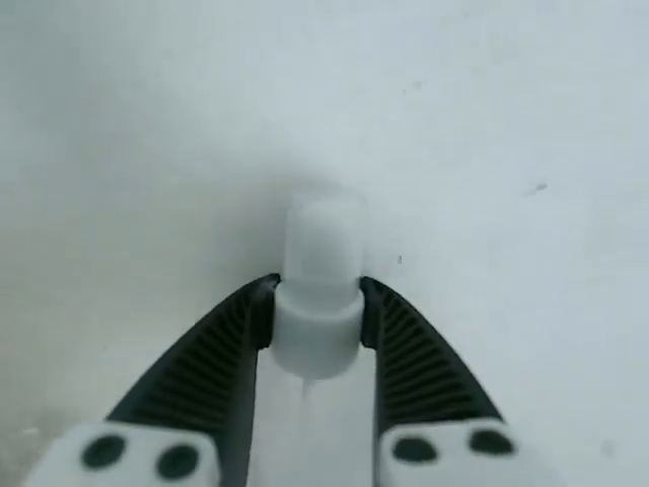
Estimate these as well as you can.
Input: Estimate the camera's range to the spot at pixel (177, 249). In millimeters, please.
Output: 136 mm
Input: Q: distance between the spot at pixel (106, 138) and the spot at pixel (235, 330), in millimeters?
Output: 62 mm
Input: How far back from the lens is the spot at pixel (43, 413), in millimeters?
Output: 169 mm
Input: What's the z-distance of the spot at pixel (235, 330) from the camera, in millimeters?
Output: 109 mm
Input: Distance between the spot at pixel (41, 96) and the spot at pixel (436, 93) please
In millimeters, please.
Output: 100 mm
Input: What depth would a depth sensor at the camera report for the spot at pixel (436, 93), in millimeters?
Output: 113 mm
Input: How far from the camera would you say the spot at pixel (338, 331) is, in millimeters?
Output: 123 mm
